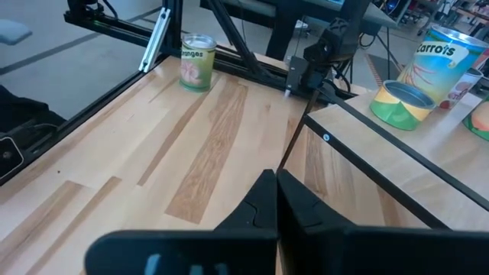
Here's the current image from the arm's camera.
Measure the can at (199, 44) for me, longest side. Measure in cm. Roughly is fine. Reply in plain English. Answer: Tip to tip, the can at (199, 44) measures about 11 cm.
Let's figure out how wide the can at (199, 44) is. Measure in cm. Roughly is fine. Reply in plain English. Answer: The breadth of the can at (199, 44) is about 6 cm.
